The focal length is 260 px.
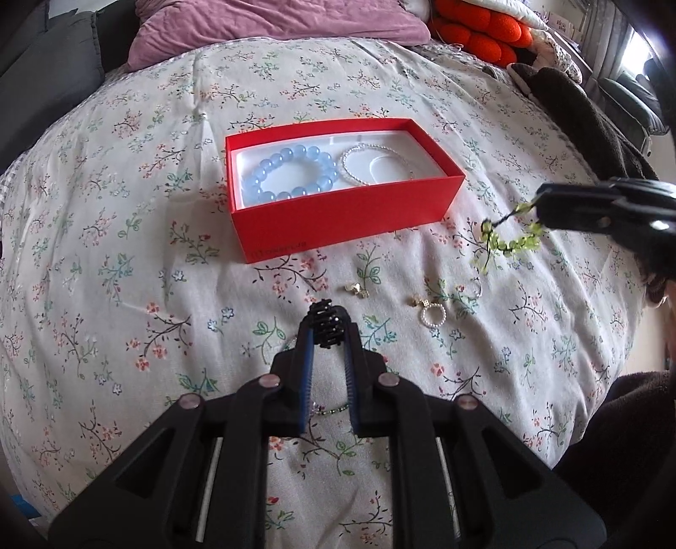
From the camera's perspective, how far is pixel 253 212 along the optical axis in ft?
0.488

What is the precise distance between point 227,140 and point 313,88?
0.696ft

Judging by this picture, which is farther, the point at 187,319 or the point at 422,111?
the point at 422,111

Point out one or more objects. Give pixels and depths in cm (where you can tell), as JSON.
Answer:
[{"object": "green bead bracelet", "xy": [509, 240]}, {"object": "blue bead bracelet", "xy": [292, 175]}, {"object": "red box", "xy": [338, 210], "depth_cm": 17.3}, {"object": "floral bedspread", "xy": [126, 253], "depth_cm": 17.9}]

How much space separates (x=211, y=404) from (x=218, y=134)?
28.7cm

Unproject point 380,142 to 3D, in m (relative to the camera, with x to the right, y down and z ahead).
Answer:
(0.050, -0.117, 0.221)

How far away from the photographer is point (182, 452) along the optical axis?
0.046 m

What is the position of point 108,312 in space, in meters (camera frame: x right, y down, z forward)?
(-0.178, 0.038, 0.154)

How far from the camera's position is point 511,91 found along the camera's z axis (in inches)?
13.91

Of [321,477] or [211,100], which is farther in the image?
[211,100]

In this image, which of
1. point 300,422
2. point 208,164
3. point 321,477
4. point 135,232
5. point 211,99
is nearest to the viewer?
point 300,422

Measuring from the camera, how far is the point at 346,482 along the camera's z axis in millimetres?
121

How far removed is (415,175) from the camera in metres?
0.208

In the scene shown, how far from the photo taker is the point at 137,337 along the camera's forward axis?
0.149 metres

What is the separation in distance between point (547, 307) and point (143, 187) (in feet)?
1.416

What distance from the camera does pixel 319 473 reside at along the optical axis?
0.124 m

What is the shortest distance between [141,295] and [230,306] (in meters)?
0.078

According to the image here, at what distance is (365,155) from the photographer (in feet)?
0.697
